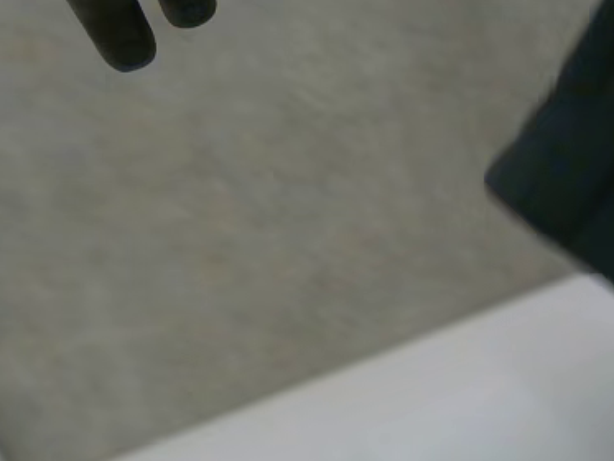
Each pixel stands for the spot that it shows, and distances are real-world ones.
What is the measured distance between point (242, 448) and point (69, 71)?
0.39 metres

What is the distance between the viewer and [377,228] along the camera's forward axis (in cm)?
67.9

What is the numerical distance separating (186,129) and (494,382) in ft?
1.24

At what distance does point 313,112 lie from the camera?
2.137 ft

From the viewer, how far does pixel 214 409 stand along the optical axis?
2.313ft

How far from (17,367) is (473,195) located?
0.50m

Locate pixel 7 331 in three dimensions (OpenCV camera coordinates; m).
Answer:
(-0.294, 0.100, 0.676)

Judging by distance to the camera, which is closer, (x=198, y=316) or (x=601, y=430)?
(x=601, y=430)

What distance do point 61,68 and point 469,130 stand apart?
0.41 metres

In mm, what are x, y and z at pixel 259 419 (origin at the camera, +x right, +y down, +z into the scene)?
(-47, 190, 667)

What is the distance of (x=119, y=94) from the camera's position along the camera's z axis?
2.089 feet

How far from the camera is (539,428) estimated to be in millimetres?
483

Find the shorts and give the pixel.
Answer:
(578, 167)

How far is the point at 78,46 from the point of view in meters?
0.63

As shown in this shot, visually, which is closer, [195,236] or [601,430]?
[601,430]

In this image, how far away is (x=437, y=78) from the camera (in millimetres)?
653

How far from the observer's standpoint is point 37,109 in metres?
0.64

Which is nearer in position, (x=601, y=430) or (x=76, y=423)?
(x=601, y=430)
